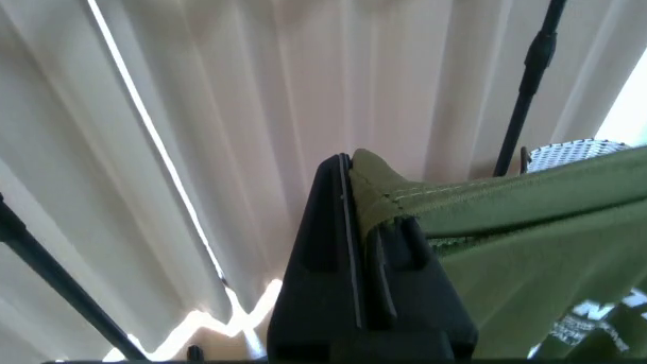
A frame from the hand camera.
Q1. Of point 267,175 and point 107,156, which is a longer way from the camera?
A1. point 267,175

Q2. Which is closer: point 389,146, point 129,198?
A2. point 129,198

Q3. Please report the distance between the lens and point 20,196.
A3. around 22.5 inches

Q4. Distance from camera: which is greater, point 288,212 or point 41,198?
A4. point 288,212

